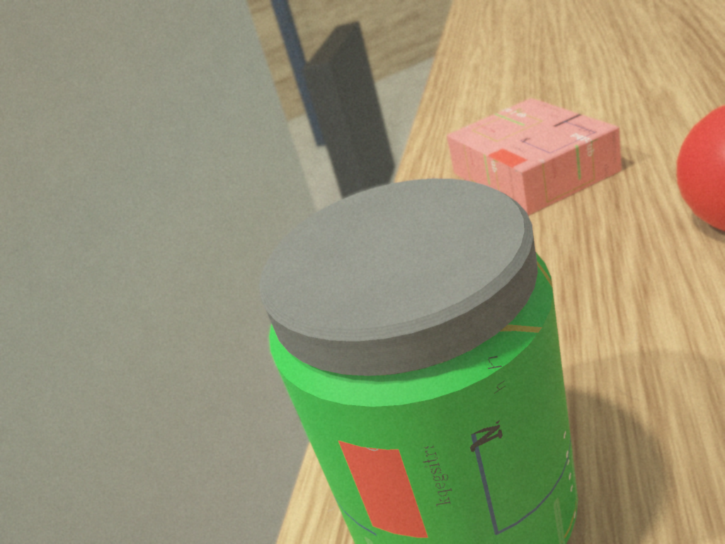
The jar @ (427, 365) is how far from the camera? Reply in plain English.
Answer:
Close to 15.2 cm.
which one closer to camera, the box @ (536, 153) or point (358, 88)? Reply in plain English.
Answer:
That's the box @ (536, 153).
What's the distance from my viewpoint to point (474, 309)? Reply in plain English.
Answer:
Approximately 14.9 cm.
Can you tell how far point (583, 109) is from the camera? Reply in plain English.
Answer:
Around 49.1 cm.
